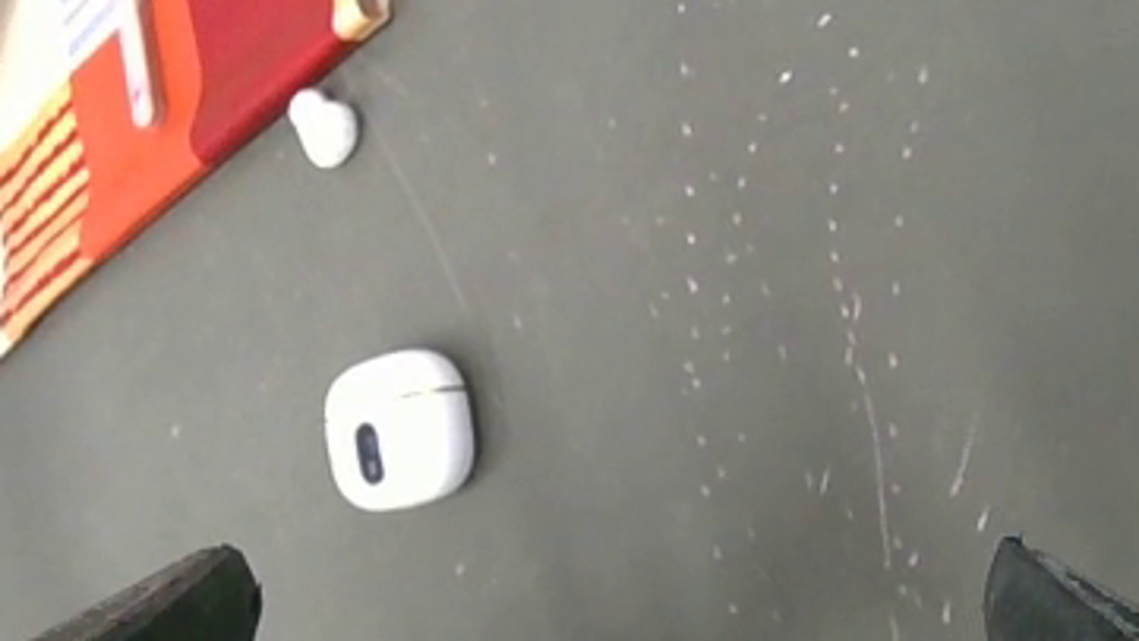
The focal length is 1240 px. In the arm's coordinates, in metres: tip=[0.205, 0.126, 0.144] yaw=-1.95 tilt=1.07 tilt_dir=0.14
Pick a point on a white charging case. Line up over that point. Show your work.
White charging case: at (402, 421)
Where the gripper would land: (1074, 507)
Gap right in the image ≈ -0.185 m
Gap up in the image ≈ 0.016 m
Image right, in the arm's axes = (cos(yaw), sin(yaw)) = (cos(-1.95), sin(-1.95)) = (-0.370, -0.929)
Image up, in the arm's axes = (-sin(yaw), cos(yaw)) = (0.929, -0.370)
Move = gap right * image right + gap up * image up = -0.185 * (-0.370, -0.929) + 0.016 * (0.929, -0.370) = (0.083, 0.166) m
New position = tip + move = (0.205, 0.126) + (0.083, 0.166) = (0.288, 0.292) m
Distance to move = sqrt(0.083^2 + 0.166^2) = 0.186 m
Lined up before the move (within 0.02 m)? 0.186 >= 0.02, so no
